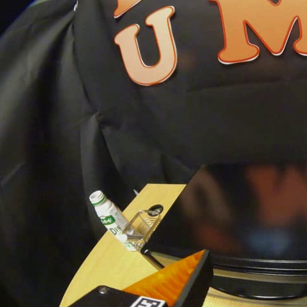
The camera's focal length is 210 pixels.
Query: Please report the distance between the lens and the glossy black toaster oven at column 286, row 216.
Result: Around 0.162 m
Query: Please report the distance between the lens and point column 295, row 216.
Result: Around 0.157 m
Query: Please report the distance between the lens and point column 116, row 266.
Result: Around 0.445 m
